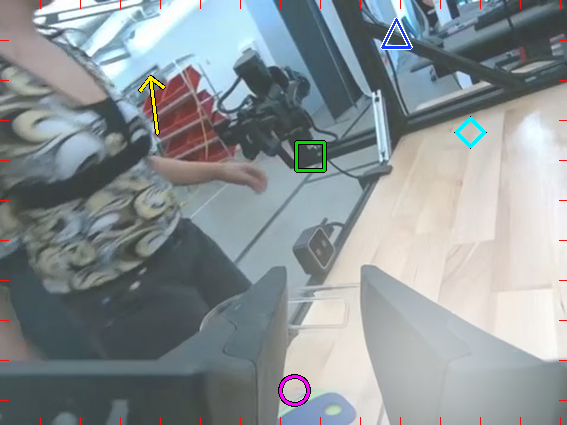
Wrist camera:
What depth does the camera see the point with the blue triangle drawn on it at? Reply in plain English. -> Seen from the camera, the point with the blue triangle drawn on it lies at a depth of 0.703 m.
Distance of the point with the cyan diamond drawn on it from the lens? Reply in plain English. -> Relative to the camera, the point with the cyan diamond drawn on it sits at a depth of 0.624 m.
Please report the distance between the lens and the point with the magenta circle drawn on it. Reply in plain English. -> The distance between the lens and the point with the magenta circle drawn on it is 0.337 m.
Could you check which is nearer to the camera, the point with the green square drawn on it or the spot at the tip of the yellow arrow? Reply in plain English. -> Of the point with the green square drawn on it and the spot at the tip of the yellow arrow, the one in front from the camera's view is the point with the green square drawn on it.
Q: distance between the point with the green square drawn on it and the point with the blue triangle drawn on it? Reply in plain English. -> The direct distance between the point with the green square drawn on it and the point with the blue triangle drawn on it works out to 0.332 m.
